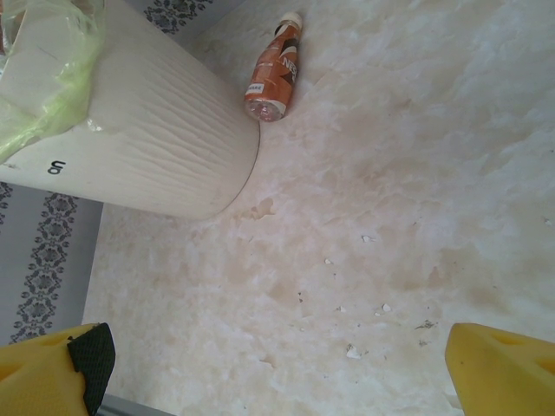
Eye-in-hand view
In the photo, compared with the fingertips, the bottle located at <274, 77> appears higher.
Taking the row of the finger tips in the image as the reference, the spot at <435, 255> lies above it.
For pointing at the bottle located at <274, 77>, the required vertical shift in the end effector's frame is up.
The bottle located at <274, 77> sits 0.412 meters from the gripper's fingertips.
